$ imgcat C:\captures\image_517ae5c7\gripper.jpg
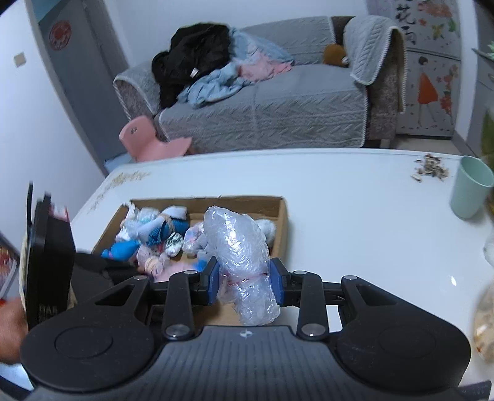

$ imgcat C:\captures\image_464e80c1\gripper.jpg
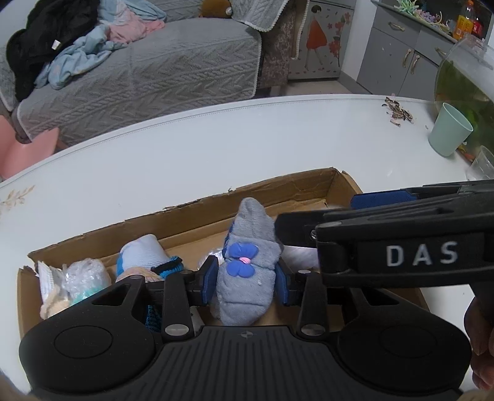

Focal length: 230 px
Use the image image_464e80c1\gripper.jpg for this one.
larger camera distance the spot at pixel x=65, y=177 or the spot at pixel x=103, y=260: spot at pixel x=65, y=177
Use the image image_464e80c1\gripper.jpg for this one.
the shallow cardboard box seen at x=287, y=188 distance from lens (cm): 21.3
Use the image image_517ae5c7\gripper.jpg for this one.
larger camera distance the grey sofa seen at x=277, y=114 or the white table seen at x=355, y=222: grey sofa
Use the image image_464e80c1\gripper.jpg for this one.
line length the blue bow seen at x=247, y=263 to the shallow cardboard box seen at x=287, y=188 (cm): 10.1
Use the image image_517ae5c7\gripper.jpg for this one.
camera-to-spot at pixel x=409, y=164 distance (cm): 33.0
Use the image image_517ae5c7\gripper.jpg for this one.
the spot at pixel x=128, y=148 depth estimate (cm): 95.1
